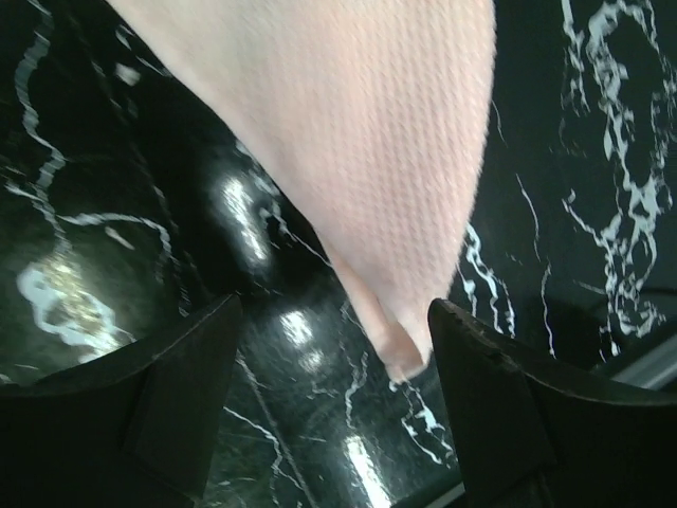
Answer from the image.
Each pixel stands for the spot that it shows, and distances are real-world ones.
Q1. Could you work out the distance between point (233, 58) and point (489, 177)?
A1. 14 cm

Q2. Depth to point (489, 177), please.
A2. 22 cm

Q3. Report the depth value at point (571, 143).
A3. 24 cm

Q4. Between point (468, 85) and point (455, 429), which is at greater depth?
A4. Point (468, 85)

